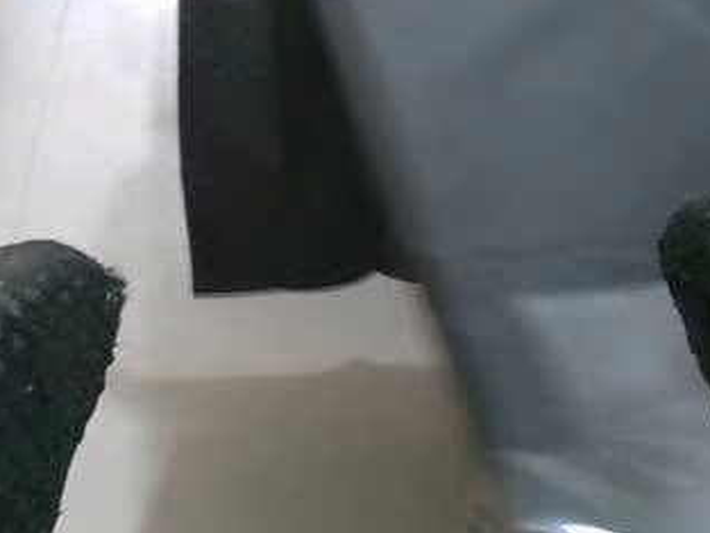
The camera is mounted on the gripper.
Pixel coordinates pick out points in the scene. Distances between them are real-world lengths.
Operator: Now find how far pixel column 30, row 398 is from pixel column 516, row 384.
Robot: roughly 14.9 cm
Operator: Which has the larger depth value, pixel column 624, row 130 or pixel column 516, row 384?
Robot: pixel column 624, row 130
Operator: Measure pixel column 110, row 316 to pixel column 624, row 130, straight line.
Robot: roughly 23.2 cm
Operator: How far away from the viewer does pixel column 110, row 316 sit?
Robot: roughly 11.1 cm
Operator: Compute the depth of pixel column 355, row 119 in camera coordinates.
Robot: roughly 33.0 cm
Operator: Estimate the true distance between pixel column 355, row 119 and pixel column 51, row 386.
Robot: roughly 25.5 cm
